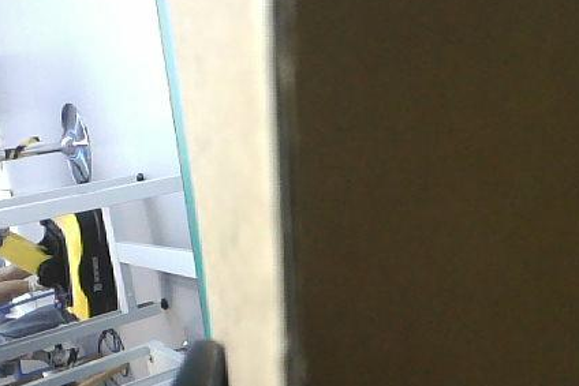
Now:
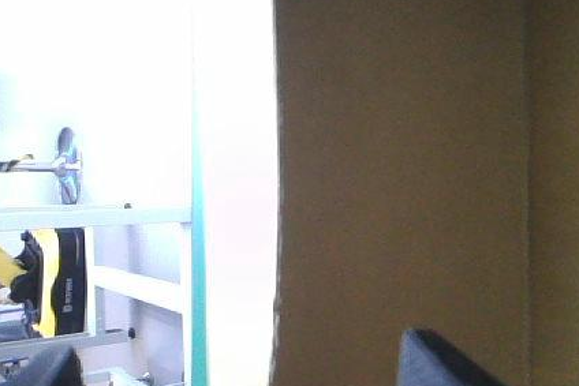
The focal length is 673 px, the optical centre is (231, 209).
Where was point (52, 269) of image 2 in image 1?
[76, 251]
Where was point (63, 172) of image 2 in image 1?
[72, 150]
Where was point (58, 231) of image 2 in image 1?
[75, 214]
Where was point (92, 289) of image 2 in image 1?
[118, 266]
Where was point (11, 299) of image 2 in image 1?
[41, 284]
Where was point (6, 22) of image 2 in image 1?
out of view
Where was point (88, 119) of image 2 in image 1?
[88, 93]
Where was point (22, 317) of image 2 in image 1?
[55, 301]
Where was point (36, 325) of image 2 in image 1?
[69, 308]
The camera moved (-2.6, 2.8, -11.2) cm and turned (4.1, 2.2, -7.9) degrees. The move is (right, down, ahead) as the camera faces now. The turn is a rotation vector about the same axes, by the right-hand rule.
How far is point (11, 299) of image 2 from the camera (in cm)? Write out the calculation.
In image 1: (41, 284)
Lens distortion: small
With the camera's turn undone = (41, 284) rotated by (-4.1, -2.2, 7.9) degrees = (-1, 305)
Disparity in x = -1 − 11 = -12 px
Pixels from centre = -1 − 231 = -232 px
Depth = (focal length × move right − pixels from centre × move ahead) / disparity = (673 × (-2.6) − (-232) × (-11.2)) / (-12) = (-1749.8 − 2598.4) / (-12) = -4348.2 / (-12) = 362.3 cm
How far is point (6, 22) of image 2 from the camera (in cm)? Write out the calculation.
In image 1: out of view, so can't triangulate
Depth ≈ 467.0 cm
